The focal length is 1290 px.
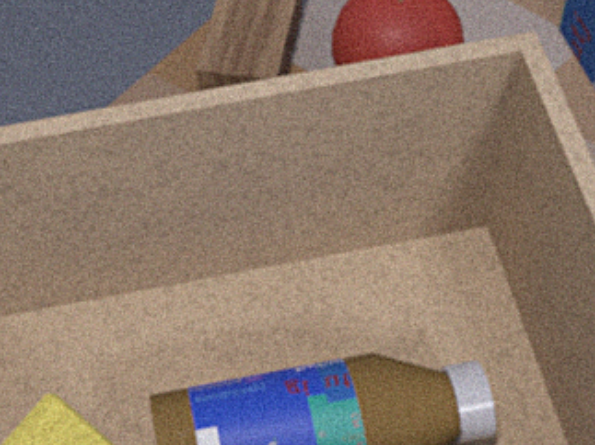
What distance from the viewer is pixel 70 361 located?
0.547 metres

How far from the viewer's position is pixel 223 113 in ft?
1.571

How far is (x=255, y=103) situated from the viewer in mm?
478

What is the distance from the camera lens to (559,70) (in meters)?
0.638

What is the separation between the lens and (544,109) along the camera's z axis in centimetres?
47.4

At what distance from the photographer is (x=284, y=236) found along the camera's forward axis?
55.5 centimetres

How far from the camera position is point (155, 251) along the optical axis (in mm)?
543

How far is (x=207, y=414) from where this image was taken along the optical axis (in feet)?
1.563

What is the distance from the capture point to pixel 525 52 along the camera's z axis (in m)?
0.486
